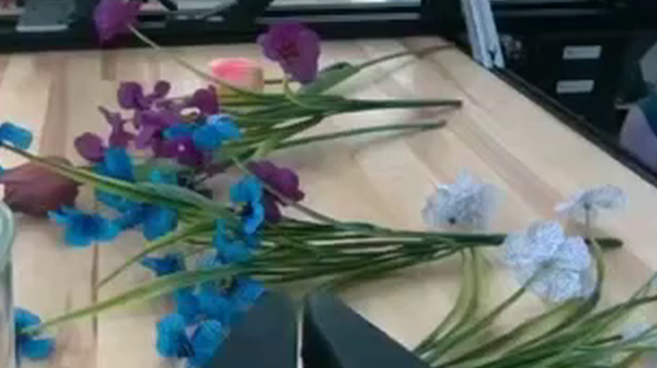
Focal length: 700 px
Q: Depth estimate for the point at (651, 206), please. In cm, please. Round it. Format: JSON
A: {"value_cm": 53}
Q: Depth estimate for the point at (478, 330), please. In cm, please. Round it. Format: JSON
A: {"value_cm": 35}
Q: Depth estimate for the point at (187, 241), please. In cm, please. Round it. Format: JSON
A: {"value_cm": 38}
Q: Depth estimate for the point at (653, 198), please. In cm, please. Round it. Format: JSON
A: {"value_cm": 54}
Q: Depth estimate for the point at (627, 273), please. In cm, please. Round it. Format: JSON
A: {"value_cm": 44}
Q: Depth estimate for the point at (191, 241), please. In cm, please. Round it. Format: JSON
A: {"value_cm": 38}
